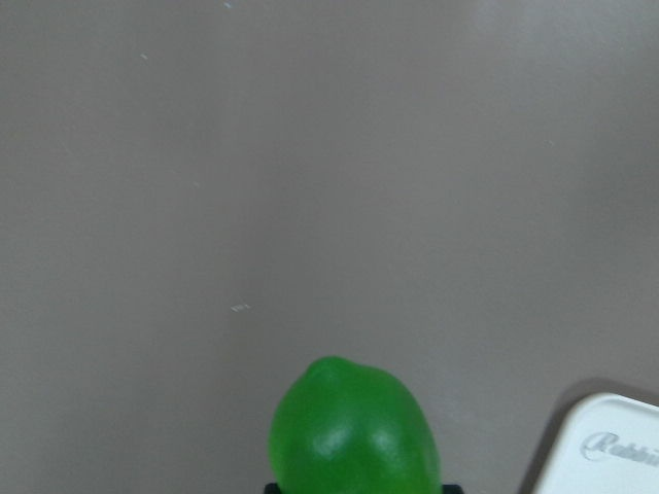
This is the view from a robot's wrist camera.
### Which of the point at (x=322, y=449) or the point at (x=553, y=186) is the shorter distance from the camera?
point at (x=322, y=449)

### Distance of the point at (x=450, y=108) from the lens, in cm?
34.7

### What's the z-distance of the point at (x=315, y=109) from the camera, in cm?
34.0

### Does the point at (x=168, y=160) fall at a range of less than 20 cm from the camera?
no

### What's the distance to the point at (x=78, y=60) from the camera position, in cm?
32.4

